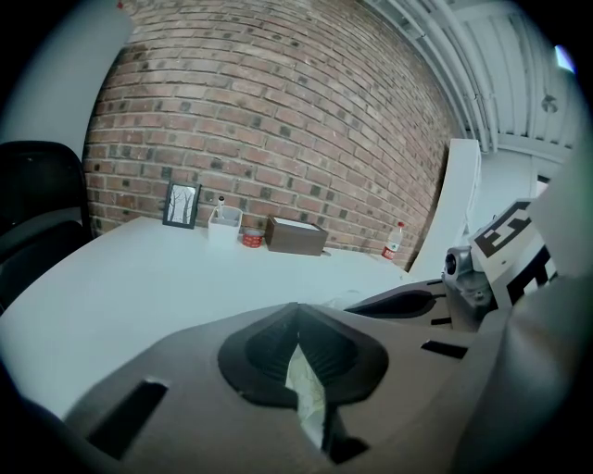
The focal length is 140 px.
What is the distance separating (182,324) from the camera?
14.2cm

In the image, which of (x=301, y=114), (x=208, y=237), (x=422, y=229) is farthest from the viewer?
(x=422, y=229)

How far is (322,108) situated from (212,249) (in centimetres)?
62.8

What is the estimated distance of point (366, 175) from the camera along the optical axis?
1.960 feet

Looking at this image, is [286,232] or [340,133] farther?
[340,133]

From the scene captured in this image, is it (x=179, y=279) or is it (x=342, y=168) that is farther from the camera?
(x=342, y=168)

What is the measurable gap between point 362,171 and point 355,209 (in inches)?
7.25

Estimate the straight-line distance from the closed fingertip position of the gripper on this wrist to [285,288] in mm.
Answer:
198

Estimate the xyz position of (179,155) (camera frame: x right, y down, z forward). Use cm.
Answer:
(-38.5, -26.3, 33.9)

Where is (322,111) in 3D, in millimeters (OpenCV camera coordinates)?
(100, -479, 432)

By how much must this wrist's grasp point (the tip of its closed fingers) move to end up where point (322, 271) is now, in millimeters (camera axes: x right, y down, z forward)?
(70, 58, 301)

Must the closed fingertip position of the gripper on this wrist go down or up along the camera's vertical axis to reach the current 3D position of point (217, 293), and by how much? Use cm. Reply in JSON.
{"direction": "down", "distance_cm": 5.2}

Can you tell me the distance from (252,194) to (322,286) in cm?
37.9

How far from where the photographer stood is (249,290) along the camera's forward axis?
256 mm

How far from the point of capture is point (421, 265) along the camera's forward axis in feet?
3.062

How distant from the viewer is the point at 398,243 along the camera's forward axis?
0.596 m

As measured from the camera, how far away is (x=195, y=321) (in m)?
0.155

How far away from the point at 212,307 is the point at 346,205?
2.031 feet

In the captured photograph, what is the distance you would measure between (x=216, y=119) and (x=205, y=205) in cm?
29.1

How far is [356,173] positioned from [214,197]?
59.1 centimetres

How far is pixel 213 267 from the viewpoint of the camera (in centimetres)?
28.1

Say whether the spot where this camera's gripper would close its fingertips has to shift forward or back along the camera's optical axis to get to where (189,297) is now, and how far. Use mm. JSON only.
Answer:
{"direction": "forward", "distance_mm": 77}

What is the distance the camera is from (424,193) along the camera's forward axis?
82.9 cm

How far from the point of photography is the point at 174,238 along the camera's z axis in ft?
1.050

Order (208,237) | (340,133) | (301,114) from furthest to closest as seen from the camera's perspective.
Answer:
(340,133), (301,114), (208,237)

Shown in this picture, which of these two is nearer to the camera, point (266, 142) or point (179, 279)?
point (179, 279)

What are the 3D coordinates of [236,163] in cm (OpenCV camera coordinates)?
(-20.2, -24.1, 41.8)
